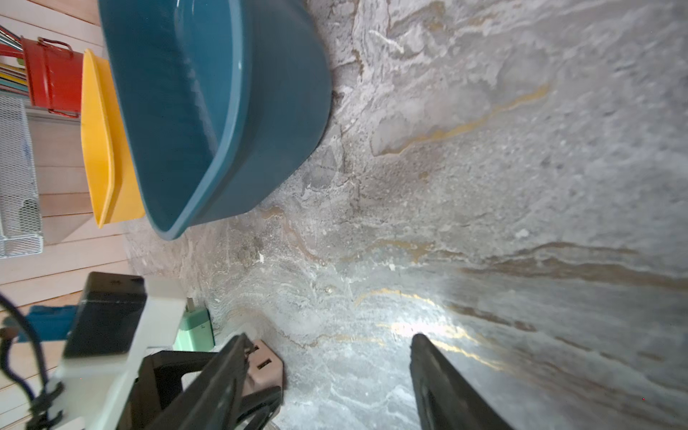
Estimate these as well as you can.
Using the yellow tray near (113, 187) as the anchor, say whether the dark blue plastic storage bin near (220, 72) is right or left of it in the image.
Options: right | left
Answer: right
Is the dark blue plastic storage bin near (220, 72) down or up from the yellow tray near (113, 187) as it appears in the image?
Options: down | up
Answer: up
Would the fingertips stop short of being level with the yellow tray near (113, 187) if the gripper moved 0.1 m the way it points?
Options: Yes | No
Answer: Yes
